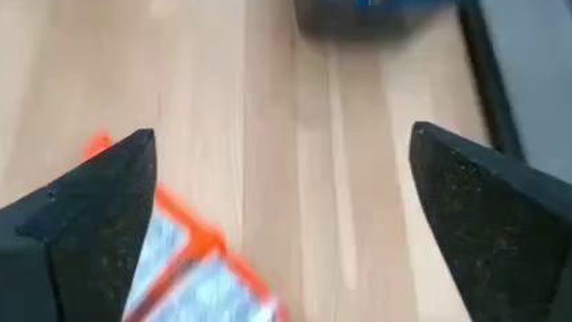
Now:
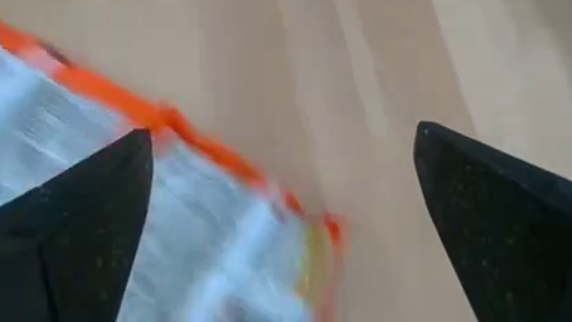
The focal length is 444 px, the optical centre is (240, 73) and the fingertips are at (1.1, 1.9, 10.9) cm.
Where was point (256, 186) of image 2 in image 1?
[263, 301]
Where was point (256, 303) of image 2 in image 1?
out of view
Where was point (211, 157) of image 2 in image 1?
[238, 273]
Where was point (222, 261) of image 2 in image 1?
out of view
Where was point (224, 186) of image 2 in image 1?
[244, 297]
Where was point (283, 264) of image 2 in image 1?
out of view
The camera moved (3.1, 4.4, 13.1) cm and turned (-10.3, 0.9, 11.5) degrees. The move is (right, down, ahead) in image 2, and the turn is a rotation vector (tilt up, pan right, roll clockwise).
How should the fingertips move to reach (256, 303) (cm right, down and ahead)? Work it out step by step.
In image 1: out of view, so can't triangulate
Depth by eye ≈ 17.2 cm
Right of the camera = (x − centre x) × depth ÷ focal length = (256 − 240) × 17.2 ÷ 444 = 0.6 cm
Down from the camera = (y − centre y) × depth ÷ focal length = (303 − 73) × 17.2 ÷ 444 = 8.9 cm
Offset = (right, down, depth) − fingertips = (0.6, 8.9, 17.2) − (1.1, 1.9, 10.9) = (-0.5, 7.0, 6.3) cm
Is that point where the fingertips would close? no
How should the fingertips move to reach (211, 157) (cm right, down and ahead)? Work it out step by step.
In image 1: (238, 273)
Lens distortion: small
Corrected for the turn = (238, 273) rotated by (10.3, -0.9, -11.5) degrees = (261, 181)
Shift in x = 261 − 211 = 50 px
Pixels from centre = 261 − 240 = 21 px
Depth = (focal length × move right − pixels from centre × move ahead) ÷ shift = (444 × 3.1 − 21 × 13.1) ÷ 50 = (1376.4 − 275.1) ÷ 50 = 1101.3 ÷ 50 = 22.0 cm
Right of the camera = (x − centre x) × depth ÷ focal length = (211 − 240) × 22.0 ÷ 444 = -1.4 cm
Down from the camera = (y − centre y) × depth ÷ focal length = (157 − 73) × 22.0 ÷ 444 = 4.2 cm
Offset = (right, down, depth) − fingertips = (-1.4, 4.2, 22.0) − (1.1, 1.9, 10.9) = (-2.5, 2.3, 11.1) cm
Is that point where the fingertips would close? no
